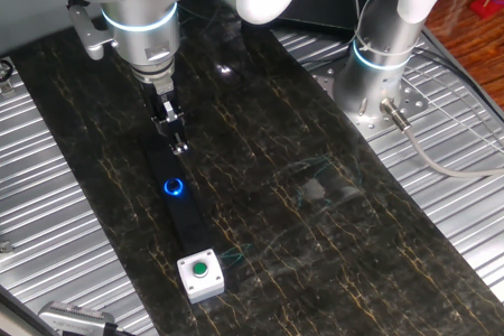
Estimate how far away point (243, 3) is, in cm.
62.6
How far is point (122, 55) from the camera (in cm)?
74.2
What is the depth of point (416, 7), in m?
0.930
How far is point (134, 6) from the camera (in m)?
0.646
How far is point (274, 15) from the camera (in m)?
0.663
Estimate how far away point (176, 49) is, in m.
0.754
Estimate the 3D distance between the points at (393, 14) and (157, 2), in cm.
49.5
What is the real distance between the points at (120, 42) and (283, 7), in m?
0.230
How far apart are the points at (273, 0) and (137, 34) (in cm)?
18.9
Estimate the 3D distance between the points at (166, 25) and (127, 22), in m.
0.054
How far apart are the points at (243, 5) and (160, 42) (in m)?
0.146
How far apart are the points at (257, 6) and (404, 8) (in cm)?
41.9
